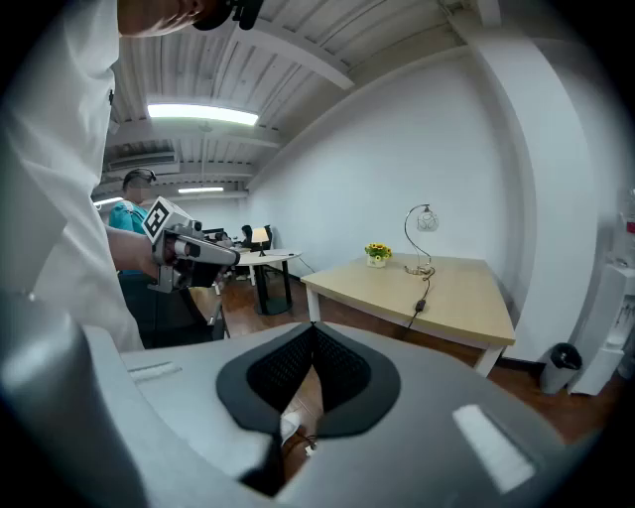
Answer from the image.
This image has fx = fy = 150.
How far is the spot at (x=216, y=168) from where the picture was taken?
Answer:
roughly 3.10m
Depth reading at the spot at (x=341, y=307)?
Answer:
roughly 1.85m
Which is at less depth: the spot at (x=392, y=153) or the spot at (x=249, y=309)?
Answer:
the spot at (x=392, y=153)
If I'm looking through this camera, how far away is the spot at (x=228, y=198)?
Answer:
roughly 4.90m
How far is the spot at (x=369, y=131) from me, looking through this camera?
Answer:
roughly 1.31m
